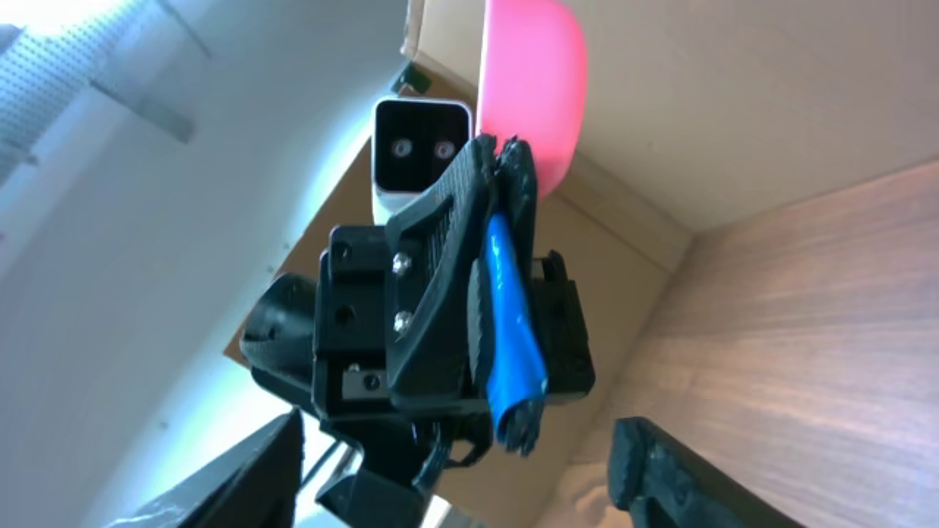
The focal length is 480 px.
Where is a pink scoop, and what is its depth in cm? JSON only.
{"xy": [533, 74], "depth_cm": 14.3}
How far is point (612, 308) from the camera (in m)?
1.06
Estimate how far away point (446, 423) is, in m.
0.21
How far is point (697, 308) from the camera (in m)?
0.91
